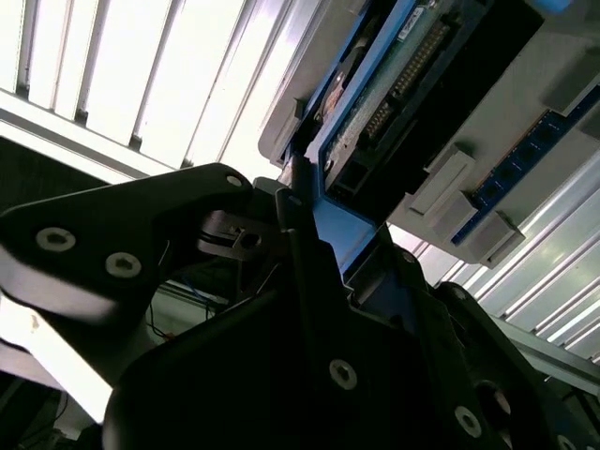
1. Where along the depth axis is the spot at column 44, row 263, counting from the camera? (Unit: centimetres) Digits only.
6.3
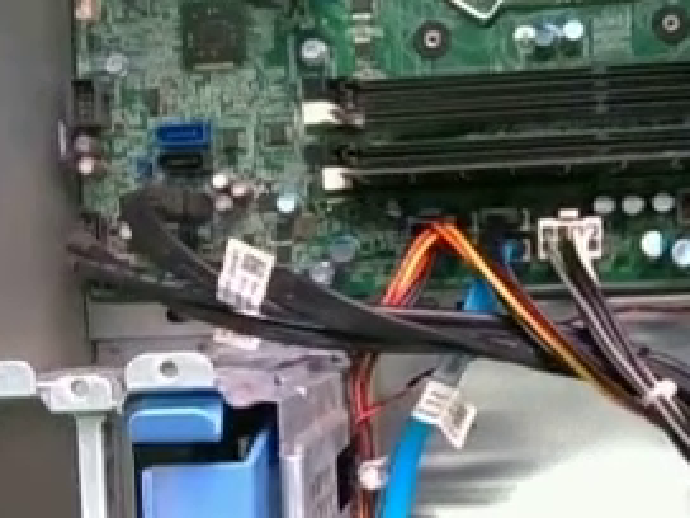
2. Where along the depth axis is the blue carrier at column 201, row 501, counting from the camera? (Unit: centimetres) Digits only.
19.0
